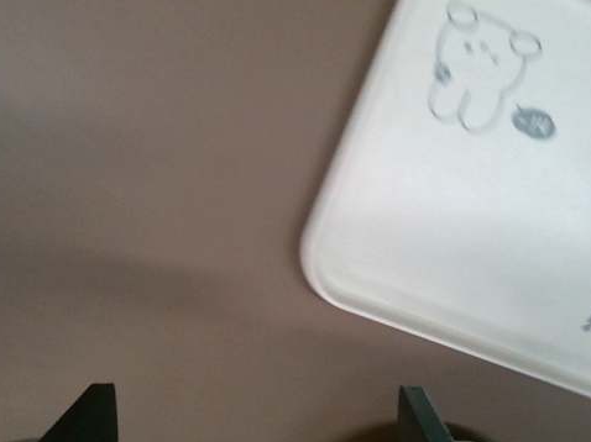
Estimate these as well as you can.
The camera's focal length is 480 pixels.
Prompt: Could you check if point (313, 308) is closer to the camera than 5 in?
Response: no

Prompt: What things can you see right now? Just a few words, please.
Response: White tray, brown surface, dark gripper tips.

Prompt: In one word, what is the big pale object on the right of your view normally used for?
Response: Carrying

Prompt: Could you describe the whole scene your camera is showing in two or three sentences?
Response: A white tray with rounded corners lies on a plain brown surface, reaching in from the right side of the view. It has a simple grey cartoon bear drawn on it, with a small dark blob-shaped mark beside the bear. The dark tips of the gripper show at the bottom edge, with part of a dark rounded shape near the right one.

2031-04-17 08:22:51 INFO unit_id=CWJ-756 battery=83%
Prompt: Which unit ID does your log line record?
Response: The log line records the unit ID CWJ-756.

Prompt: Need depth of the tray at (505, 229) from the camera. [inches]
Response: 11.3 in

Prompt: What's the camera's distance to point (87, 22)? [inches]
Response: 9.8 in

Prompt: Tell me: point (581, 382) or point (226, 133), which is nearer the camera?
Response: point (226, 133)

